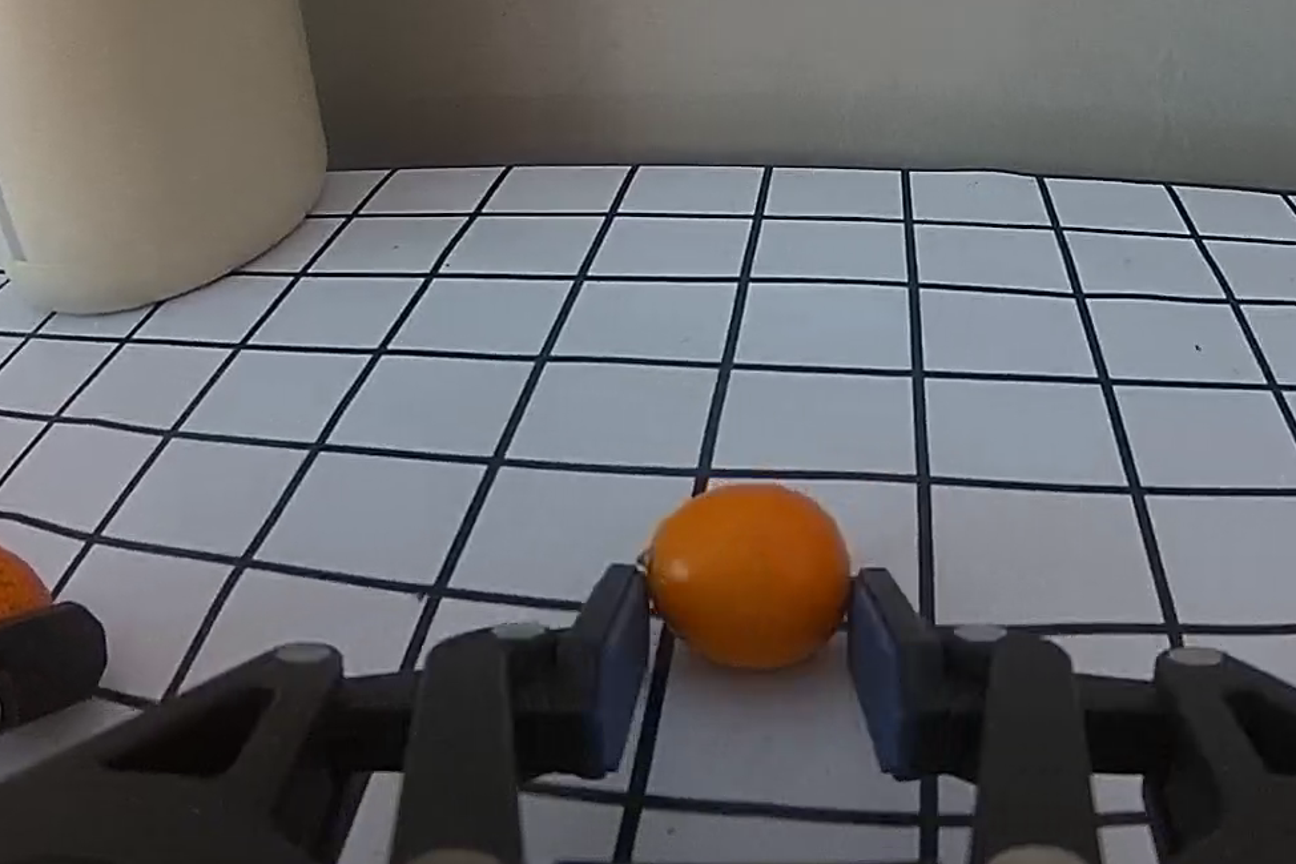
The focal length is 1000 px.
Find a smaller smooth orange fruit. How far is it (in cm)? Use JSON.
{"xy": [751, 575], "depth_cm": 13.4}
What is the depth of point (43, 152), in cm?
23.9
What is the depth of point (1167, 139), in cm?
34.7
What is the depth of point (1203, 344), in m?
0.25
